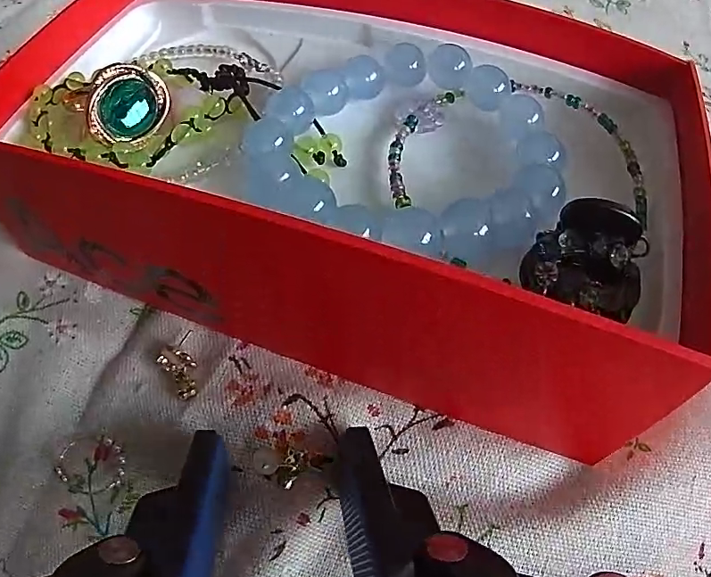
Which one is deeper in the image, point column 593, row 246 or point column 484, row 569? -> point column 593, row 246
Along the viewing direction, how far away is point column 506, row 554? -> 107 millimeters
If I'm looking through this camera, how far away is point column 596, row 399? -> 95 millimeters
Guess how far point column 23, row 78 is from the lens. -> 126 millimeters
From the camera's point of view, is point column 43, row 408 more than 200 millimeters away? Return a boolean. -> false
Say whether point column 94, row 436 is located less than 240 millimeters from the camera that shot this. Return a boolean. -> true
